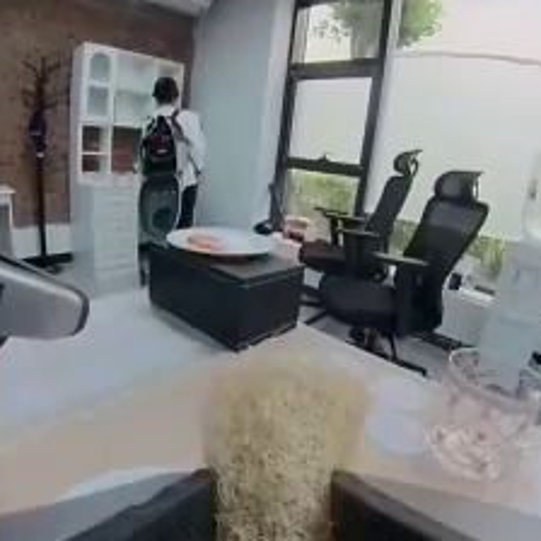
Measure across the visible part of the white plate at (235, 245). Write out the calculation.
Real size ~ 14.0 cm
Edges: (170, 242), (271, 242)
Apparent size = 271 - 170 = 101 px
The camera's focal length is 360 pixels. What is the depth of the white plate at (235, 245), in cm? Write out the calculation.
Distance from the camera = focal length * real size / apparent size = 360 * 14.0 / 101 = 49.9 cm
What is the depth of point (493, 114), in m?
2.070
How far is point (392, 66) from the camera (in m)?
2.410
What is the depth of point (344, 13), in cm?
248.3
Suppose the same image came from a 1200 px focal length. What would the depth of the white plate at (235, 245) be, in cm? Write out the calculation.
Distance from the camera = focal length * real size / apparent size = 1200 * 14.0 / 101 = 166.3 cm
